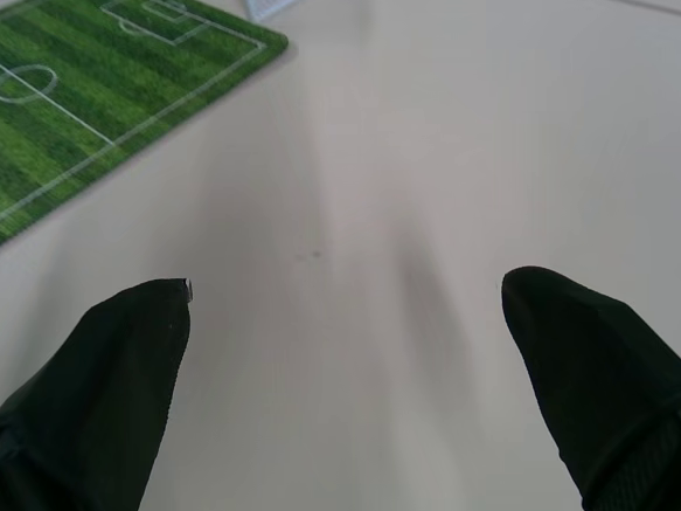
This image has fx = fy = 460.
Input: What's the range from the camera to point (x=41, y=56)?
Output: Estimated at 26.8 centimeters.
Input: Depth to point (x=353, y=26), please.
Output: Approximately 27.5 centimeters.
Input: Which is farther out, point (x=672, y=367) or point (x=415, y=291)?
Output: point (x=415, y=291)
Input: i need the depth for point (x=332, y=346)
Output: 15.1 centimeters or so.
Input: Ranking point (x=108, y=318) and point (x=26, y=84) by distance from the camera, which comes out farther?
Output: Point (x=26, y=84).
Input: how far apart point (x=41, y=56) and point (x=26, y=84)
Output: About 2.9 centimeters apart.
